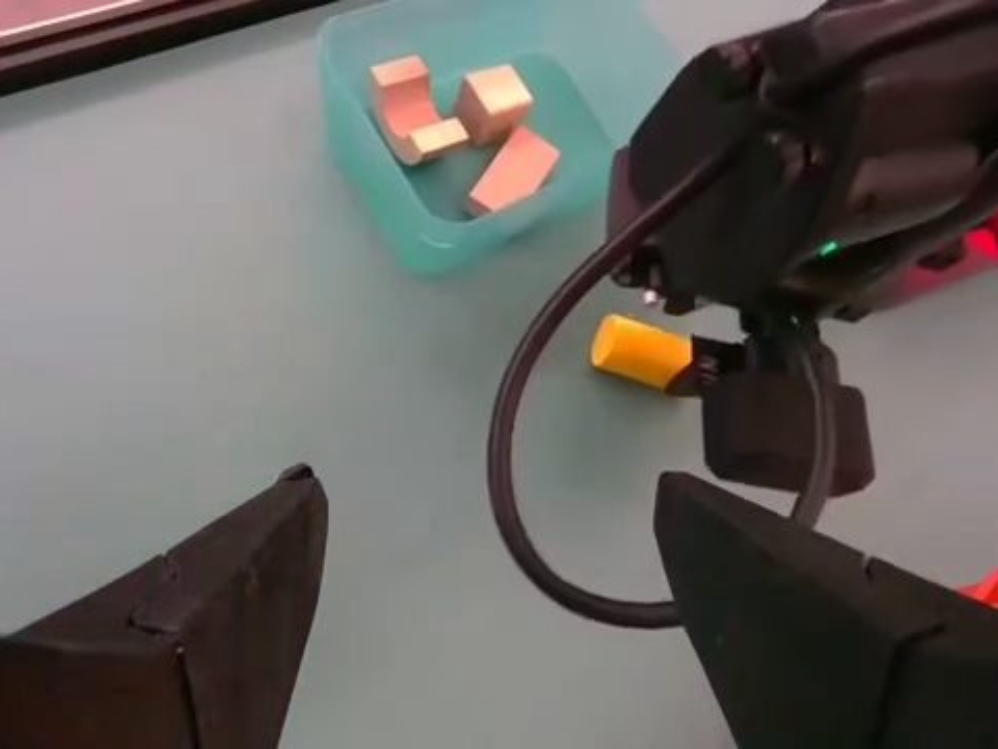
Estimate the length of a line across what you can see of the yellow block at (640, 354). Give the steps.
True size ~ 2.9 cm
Endpoints: (632, 379), (650, 326)
Size in pixels = sqrt((650 - 632)**2 + (379 - 326)**2) = 56 px
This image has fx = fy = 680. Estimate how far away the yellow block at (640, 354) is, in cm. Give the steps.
Distance = focal length * true size / size in pixels = 680 * 2.9 / 56 = 35.2 cm
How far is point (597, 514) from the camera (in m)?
0.345
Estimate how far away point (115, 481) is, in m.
0.300
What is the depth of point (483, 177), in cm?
37.2
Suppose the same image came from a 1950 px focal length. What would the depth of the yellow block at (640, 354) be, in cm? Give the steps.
Distance = focal length * true size / size in pixels = 1950 * 2.9 / 56 = 101.0 cm
